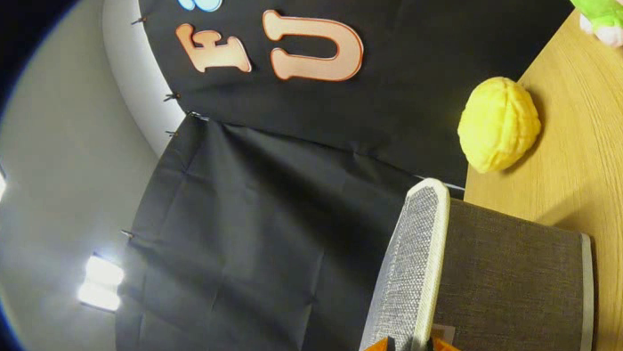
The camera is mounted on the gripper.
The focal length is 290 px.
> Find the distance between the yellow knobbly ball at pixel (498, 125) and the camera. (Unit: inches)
The yellow knobbly ball at pixel (498, 125) appears at a camera distance of 13.5 inches.
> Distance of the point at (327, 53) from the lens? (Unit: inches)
In camera coordinates, the point at (327, 53) has a depth of 30.5 inches.
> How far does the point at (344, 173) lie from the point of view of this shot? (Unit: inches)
The camera depth at the point at (344, 173) is 40.2 inches.
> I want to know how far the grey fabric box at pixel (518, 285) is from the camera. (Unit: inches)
The camera depth at the grey fabric box at pixel (518, 285) is 5.7 inches.
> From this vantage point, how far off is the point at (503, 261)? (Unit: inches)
The camera's distance to the point at (503, 261) comes out to 6.1 inches.
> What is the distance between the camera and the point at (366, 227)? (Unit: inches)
From the lens, the point at (366, 227) is about 37.2 inches away.
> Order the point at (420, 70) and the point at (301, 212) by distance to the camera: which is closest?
Of the point at (420, 70) and the point at (301, 212), the camera is closer to the point at (420, 70).
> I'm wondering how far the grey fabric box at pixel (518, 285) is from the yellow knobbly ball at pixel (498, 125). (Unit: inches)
The actual distance between the yellow knobbly ball at pixel (498, 125) and the grey fabric box at pixel (518, 285) is close to 11.4 inches.
